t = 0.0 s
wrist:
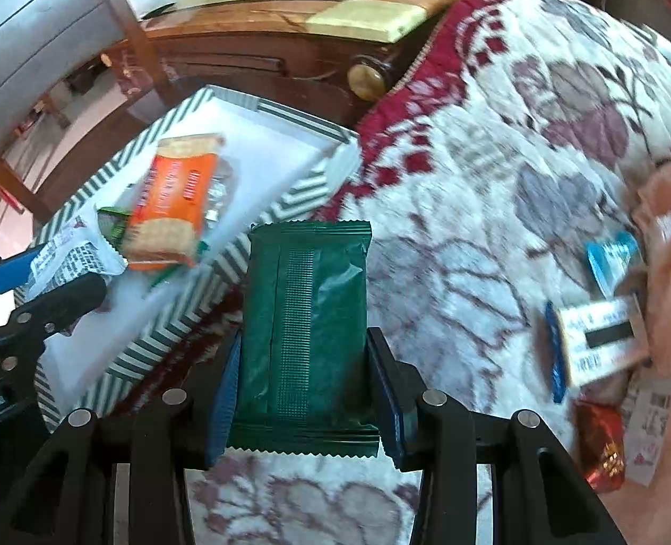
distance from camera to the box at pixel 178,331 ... 7.9 inches
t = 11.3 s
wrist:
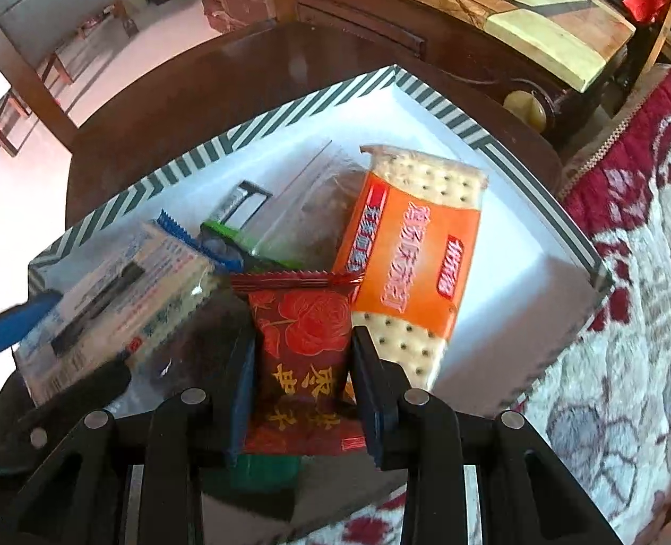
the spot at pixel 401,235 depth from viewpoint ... 5.4 inches
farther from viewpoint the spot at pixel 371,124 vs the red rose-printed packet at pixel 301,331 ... the spot at pixel 371,124
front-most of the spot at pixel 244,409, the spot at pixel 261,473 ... the spot at pixel 244,409
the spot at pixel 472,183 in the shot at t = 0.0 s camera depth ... 10.3 inches
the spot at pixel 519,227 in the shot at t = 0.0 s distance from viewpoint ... 9.3 inches
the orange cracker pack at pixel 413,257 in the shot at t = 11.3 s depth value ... 5.4 inches
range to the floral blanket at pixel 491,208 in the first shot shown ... 9.8 inches
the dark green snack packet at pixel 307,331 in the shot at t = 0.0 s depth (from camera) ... 4.5 inches
